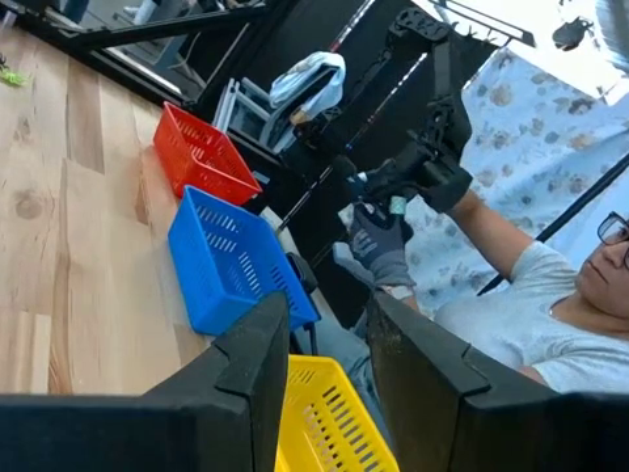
- i need the depth for point (x=265, y=386)
Reply in plain English.
- Estimated at 6.5 centimetres.
- i need the depth for point (x=224, y=236)
Reply in plain English.
- Estimated at 47.5 centimetres.
- i need the depth for point (x=193, y=184)
Reply in plain English.
- Estimated at 51.4 centimetres.
